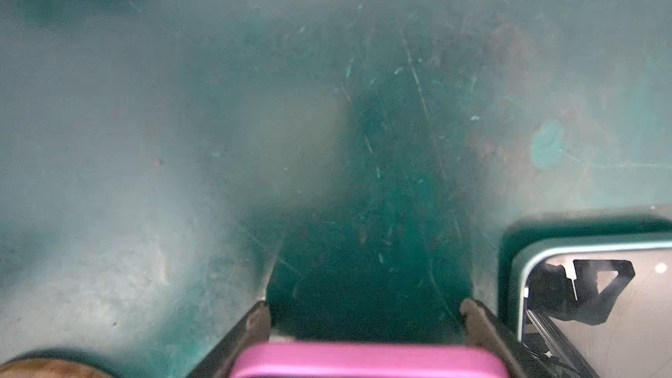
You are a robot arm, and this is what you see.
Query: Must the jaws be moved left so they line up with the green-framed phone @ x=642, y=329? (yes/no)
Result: No.
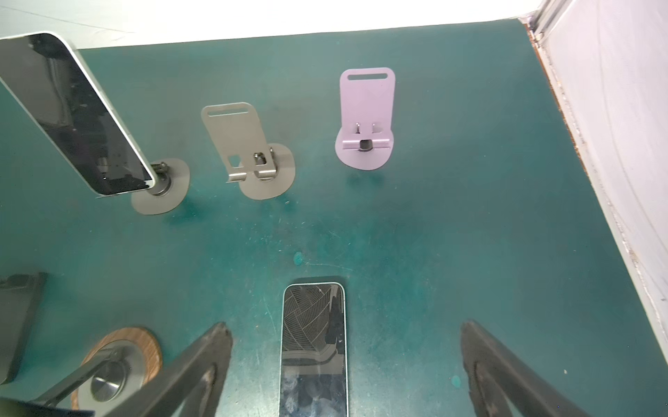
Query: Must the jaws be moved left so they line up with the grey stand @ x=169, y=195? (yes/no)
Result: Yes.
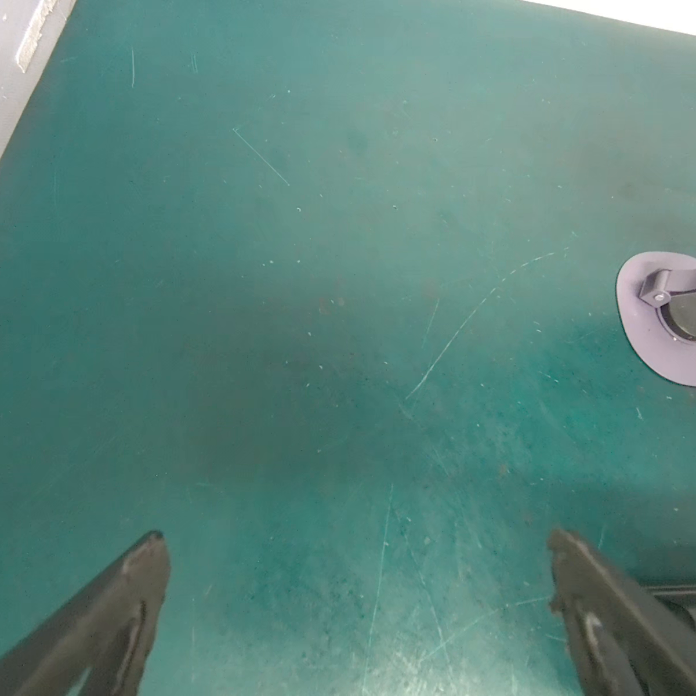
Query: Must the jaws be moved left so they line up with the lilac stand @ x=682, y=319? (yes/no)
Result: No.
